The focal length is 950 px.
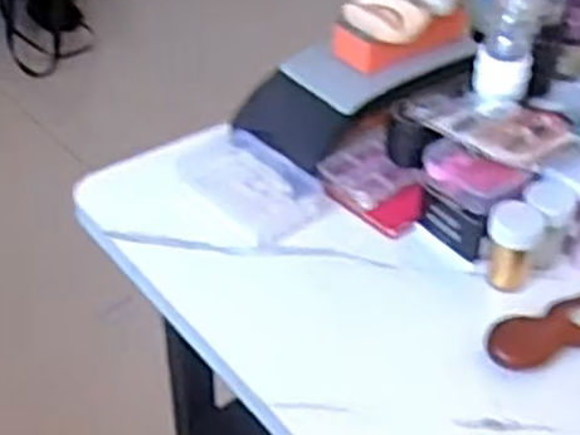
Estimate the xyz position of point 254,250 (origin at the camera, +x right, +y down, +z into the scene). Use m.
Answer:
(-0.021, 0.021, 0.591)

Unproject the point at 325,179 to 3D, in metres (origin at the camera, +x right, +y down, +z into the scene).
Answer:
(0.023, -0.025, 0.619)

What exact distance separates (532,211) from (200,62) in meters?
1.88

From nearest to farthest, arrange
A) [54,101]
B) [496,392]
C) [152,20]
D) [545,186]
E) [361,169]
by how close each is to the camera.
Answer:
[496,392], [545,186], [361,169], [54,101], [152,20]

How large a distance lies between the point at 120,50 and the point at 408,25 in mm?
1729

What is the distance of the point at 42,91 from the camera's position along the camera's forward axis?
208.1 cm

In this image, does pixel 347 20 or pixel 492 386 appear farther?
pixel 347 20

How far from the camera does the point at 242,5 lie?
2500 mm

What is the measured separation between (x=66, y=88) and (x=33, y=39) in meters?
0.13

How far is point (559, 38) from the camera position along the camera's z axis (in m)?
0.63

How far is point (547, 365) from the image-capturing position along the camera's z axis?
0.52 meters

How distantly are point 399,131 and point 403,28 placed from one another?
2.80 inches

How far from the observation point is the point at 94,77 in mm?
2180

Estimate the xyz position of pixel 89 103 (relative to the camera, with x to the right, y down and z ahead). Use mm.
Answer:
(-429, -245, 2098)

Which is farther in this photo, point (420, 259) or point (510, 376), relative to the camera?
point (420, 259)

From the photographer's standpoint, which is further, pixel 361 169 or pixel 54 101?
pixel 54 101

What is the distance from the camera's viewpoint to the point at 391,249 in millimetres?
600

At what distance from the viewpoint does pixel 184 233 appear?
0.60 meters

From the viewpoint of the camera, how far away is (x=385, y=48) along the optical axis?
639 millimetres

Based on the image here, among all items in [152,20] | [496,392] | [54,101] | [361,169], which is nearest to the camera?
[496,392]

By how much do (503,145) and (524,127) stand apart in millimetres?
27

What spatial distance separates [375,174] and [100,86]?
1636mm

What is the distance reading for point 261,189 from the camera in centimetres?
62.2
